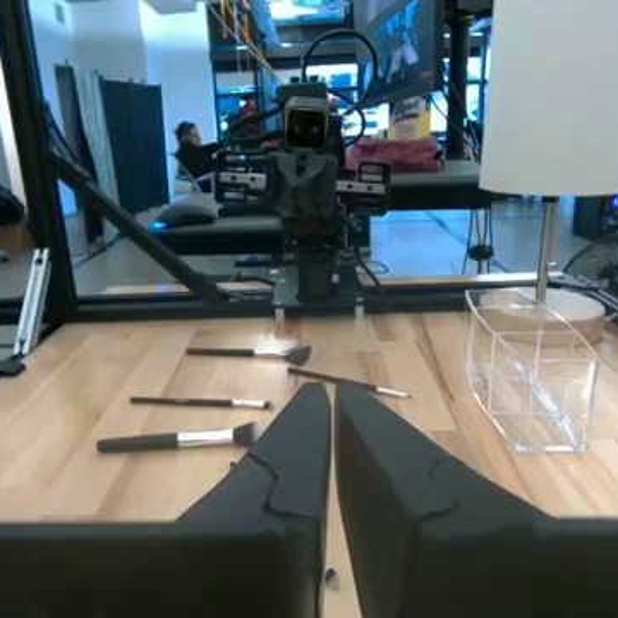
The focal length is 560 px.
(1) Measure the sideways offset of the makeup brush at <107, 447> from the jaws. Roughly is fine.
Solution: 156 mm to the left
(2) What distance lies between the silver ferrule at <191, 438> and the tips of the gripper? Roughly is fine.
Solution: 378 mm
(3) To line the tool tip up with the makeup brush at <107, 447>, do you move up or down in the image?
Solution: down
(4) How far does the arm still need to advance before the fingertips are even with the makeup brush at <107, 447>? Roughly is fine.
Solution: 301 mm
